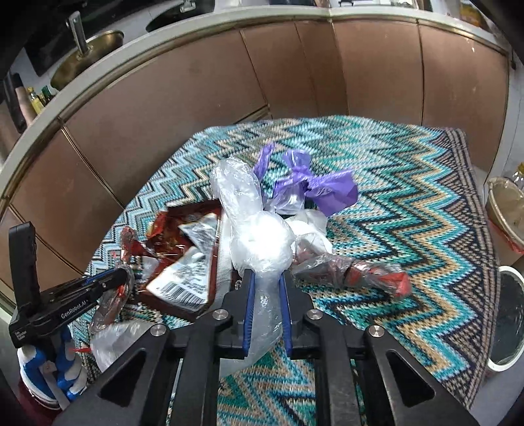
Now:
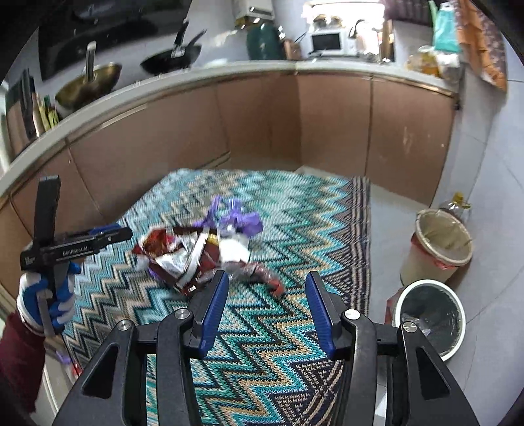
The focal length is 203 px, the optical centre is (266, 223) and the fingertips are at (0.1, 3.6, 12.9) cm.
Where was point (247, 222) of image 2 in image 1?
[330, 187]
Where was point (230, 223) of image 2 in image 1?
[294, 192]
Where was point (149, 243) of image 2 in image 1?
[157, 235]
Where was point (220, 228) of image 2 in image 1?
[275, 202]
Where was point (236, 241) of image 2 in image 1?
[306, 222]
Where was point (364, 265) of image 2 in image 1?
[495, 265]
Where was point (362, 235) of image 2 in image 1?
[484, 214]
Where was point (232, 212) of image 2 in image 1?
[296, 172]
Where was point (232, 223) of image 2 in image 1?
[297, 193]
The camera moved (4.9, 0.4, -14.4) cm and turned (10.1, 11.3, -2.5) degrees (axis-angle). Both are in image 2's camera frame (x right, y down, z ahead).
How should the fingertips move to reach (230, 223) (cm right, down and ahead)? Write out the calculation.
In image 1: (294, 192)
Lens distortion: small
With the camera's turn undone = (294, 192) rotated by (-10.1, -11.3, 2.5) degrees = (254, 229)
Parallax in x = 254 - 230 = 24 px
Pixels from centre = 254 - 266 = -12 px
Depth = (focal length × move right - pixels from centre × move ahead) / parallax = (203 × 4.9 - (-12) × (-14.4)) / 24 = (994.7 - 172.8) / 24 = 821.9 / 24 = 34.2 cm
Right of the camera = (x - centre x) × depth / focal length = (230 - 266) × 34.2 / 203 = -6.1 cm
Down from the camera = (y - centre y) × depth / focal length = (223 - 223) × 34.2 / 203 = 0.0 cm
Offset = (right, down, depth) - fingertips = (-6.1, 0.0, 34.2) - (0.1, 3.6, 12.9) = (-6.2, -3.6, 21.3) cm
Would closing now pinch that exact spot? no
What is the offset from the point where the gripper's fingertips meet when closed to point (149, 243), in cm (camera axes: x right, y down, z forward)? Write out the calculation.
In image 1: (157, 235)
Lens distortion: too large to triangulate
Depth by eye ≈ 29.1 cm
Right of the camera ≈ -19.2 cm
Down from the camera ≈ 3.3 cm
Offset = (right, down, depth) - fingertips = (-19.2, 3.3, 29.1) - (0.1, 3.6, 12.9) = (-19.3, -0.3, 16.2) cm
Would closing now pinch that exact spot? no
